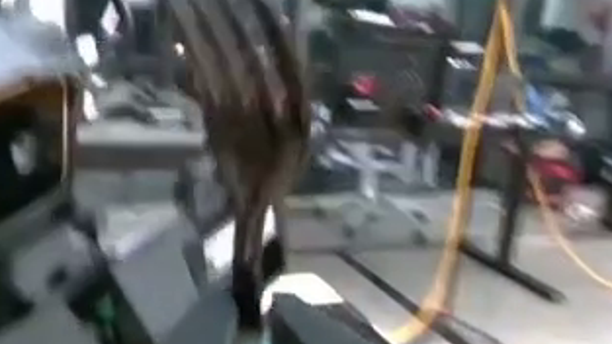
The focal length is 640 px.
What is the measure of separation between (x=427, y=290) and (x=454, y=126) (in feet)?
2.88

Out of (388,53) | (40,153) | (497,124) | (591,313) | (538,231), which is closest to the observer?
(40,153)

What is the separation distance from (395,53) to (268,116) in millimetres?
2352

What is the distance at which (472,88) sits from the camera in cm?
271.3

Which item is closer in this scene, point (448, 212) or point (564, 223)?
point (448, 212)

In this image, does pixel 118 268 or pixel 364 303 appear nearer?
pixel 118 268

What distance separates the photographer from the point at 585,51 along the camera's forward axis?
5195mm

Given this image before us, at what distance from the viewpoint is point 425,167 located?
3.81m

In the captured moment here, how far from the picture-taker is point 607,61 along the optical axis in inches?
207.33

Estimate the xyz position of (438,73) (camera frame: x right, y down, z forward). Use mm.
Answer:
(484, -368, 2534)

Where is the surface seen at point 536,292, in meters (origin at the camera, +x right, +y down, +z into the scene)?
(1.084, 0.584, 3.238)

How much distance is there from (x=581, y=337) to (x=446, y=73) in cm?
125.3

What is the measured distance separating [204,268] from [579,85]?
546.1 cm

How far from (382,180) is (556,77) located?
2.13m

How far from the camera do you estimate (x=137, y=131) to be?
976 mm

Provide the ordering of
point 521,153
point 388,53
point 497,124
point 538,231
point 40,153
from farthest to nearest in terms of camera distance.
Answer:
1. point 538,231
2. point 521,153
3. point 497,124
4. point 388,53
5. point 40,153

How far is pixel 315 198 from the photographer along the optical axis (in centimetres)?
368.1

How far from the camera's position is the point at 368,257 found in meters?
3.43

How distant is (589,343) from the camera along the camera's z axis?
277.0cm

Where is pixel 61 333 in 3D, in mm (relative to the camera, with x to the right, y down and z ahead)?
(-60, 40, 148)

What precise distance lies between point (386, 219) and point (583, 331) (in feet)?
3.76

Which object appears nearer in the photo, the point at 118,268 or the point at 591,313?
the point at 118,268

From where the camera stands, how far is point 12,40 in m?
0.15
